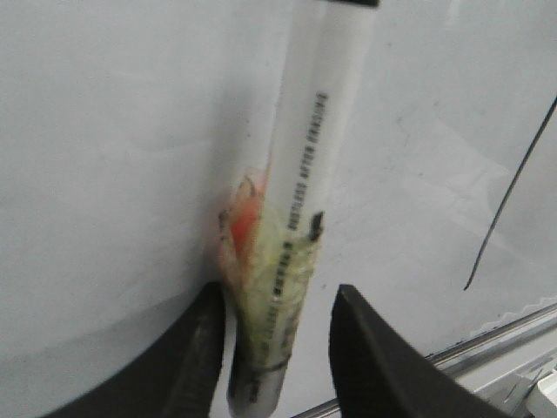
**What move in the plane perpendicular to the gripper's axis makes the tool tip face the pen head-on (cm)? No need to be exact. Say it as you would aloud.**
Left: zero centimetres and up: three centimetres

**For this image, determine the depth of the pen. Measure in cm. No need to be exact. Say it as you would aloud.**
Nine centimetres

